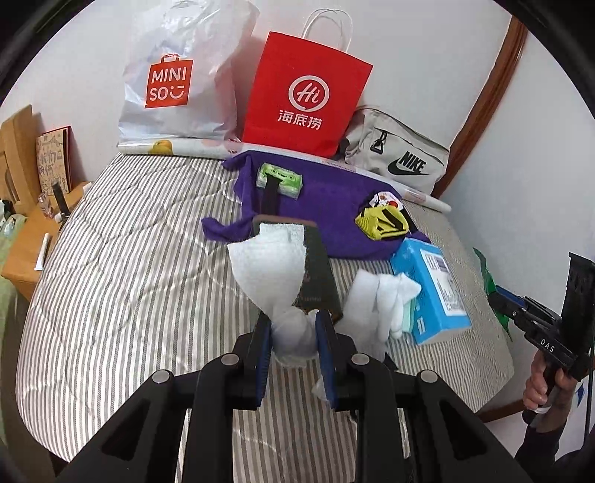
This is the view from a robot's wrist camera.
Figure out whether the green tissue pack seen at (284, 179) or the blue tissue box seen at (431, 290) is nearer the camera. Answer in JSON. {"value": "blue tissue box"}
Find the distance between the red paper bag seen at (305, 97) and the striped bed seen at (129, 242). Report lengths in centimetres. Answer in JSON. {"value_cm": 41.7}
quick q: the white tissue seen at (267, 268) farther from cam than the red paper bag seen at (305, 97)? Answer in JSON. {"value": false}
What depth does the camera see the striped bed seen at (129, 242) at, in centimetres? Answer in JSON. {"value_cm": 24.1}
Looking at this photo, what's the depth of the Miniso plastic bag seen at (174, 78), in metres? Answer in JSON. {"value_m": 0.260}
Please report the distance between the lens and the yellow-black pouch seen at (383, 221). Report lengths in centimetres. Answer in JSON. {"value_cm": 40.2}
